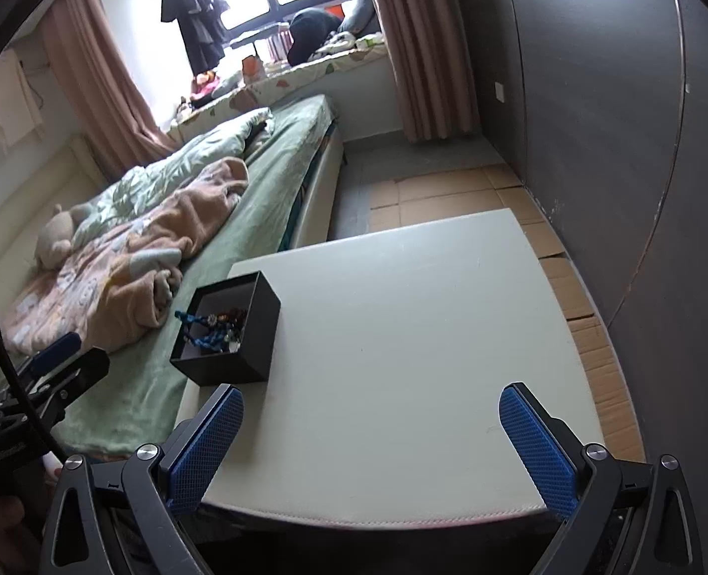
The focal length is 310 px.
What distance separates the surface at (227,228) from the white table near (416,330) in cm?
=> Approximately 48.1 cm.
Can you estimate how far the surface at (513,474) is from the black open box near (251,345) in cm?
=> Approximately 27.1 cm.
I'd like the distance from the camera to the black open box near (251,345). Answer in cm.
=> Approximately 30.3 cm.
Work out which of the surface at (378,171) and the white table near (416,330) is closer to the camera.
=> The white table near (416,330).
depth from camera for the surface at (204,88)
Answer in cm.
=> Approximately 198.3 cm.
Range to the surface at (561,100) in cm?
=> Approximately 61.0 cm.
Of the surface at (227,228) and the surface at (346,74), which has the smaller depth?
=> The surface at (227,228).
